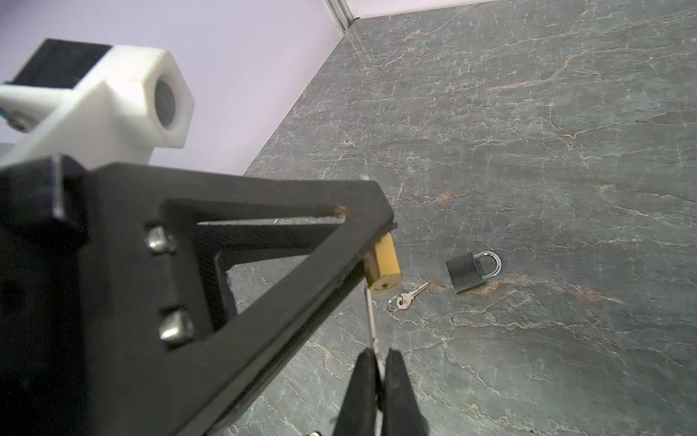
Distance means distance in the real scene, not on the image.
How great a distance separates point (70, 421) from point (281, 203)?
0.059 m

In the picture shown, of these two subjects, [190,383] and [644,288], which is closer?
[190,383]

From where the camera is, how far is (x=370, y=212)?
0.097 metres

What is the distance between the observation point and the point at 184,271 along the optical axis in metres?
0.083

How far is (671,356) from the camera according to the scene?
20.0cm

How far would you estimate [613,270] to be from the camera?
0.778 ft

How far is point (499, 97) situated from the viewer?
14.88 inches

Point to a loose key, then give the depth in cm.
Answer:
(404, 299), 32.4 cm

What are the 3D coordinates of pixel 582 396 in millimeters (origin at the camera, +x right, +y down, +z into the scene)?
(176, 125, 218)

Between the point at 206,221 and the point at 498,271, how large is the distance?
10.54 inches

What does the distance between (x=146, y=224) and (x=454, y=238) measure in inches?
11.70

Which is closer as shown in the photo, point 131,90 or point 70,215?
point 70,215

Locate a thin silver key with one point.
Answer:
[371, 320]

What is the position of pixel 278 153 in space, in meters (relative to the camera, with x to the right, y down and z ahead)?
(-0.131, -0.120, 0.590)

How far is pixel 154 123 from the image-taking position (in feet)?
0.412

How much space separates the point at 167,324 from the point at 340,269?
1.62 inches

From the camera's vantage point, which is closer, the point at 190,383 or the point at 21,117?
the point at 190,383

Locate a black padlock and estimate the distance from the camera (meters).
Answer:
(471, 271), 0.287 meters

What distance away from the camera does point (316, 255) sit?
0.088 metres

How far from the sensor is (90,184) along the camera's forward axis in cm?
8.1
